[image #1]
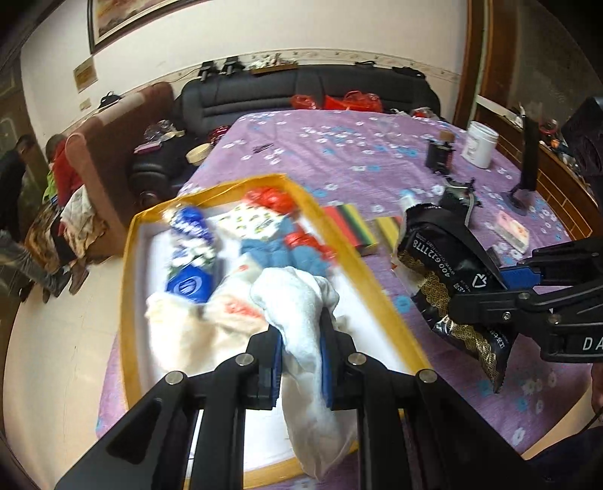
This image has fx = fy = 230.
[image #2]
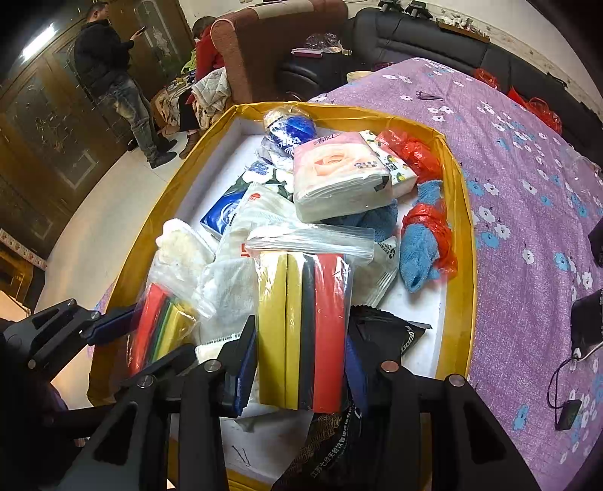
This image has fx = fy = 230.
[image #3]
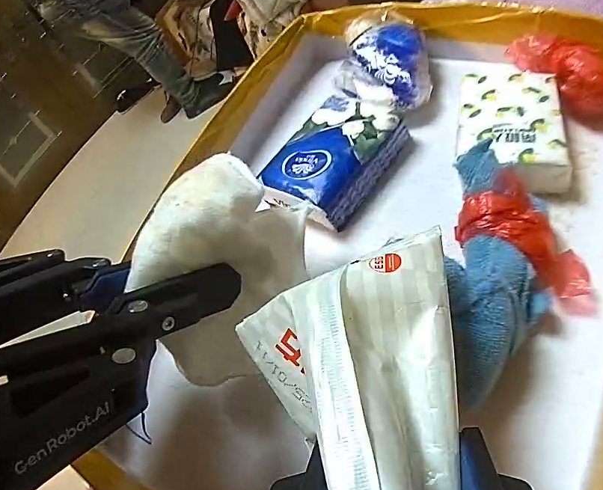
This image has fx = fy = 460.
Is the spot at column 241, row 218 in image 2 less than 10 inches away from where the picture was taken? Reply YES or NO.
YES.
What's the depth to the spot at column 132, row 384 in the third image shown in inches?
4.6 inches.
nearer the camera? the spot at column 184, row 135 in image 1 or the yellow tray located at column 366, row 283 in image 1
The yellow tray located at column 366, row 283 in image 1.
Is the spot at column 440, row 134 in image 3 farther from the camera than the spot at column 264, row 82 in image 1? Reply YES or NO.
NO.
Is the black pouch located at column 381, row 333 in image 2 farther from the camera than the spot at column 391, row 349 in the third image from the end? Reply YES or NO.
NO.
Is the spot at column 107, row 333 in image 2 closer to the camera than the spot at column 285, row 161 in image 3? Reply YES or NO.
YES.
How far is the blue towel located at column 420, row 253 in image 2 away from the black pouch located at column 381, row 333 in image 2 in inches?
2.2 inches.
